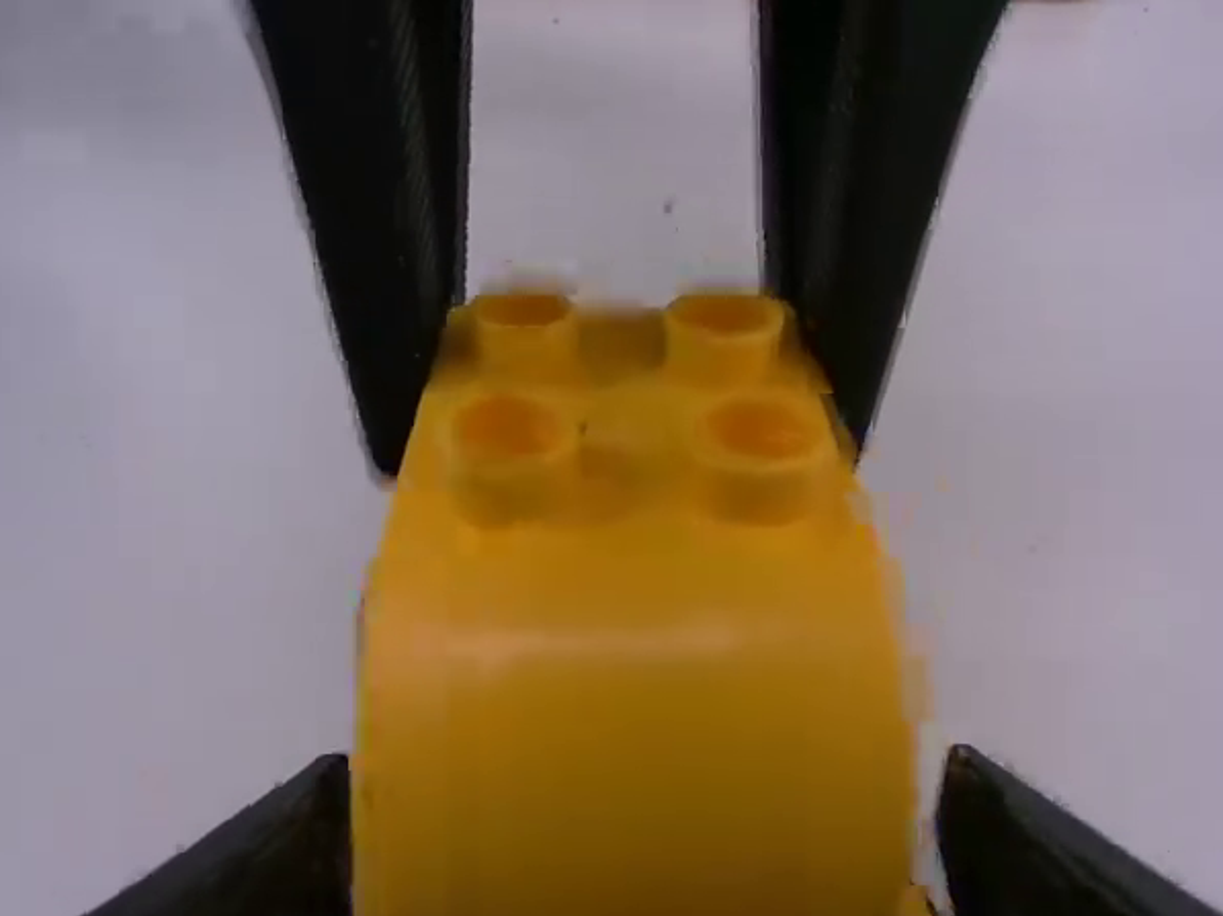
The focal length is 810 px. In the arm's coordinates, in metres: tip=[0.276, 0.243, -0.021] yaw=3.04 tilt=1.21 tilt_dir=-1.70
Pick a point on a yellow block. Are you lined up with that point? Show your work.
Yellow block: pixel (636, 736)
Where the gripper would land if lowered straight down: (651, 795)
Gap right in the picture ≈ -0.003 m
Gap up in the picture ≈ -0.016 m (as if seen from straight overhead; perspective puts the point's pixel above the landing spot)
Picture right, in the arm's axes = (cos(yaw), sin(yaw)) = (cos(3.04), sin(3.04)) = (-0.995, 0.101)
Picture up, in the arm's axes = (-sin(yaw), cos(yaw)) = (-0.101, -0.995)
Move = gap right × picture right + gap up × picture up = -0.003 × (-0.995, 0.101) + (-0.016) × (-0.101, -0.995) = (0.005, 0.016) m
Target = tip + move = (0.276, 0.243) + (0.005, 0.016) = (0.281, 0.259) m
Length of the move = √(0.005² + 0.016²) = 0.017 m
Lined up (within 0.02 m)? 0.017 < 0.02, so yes
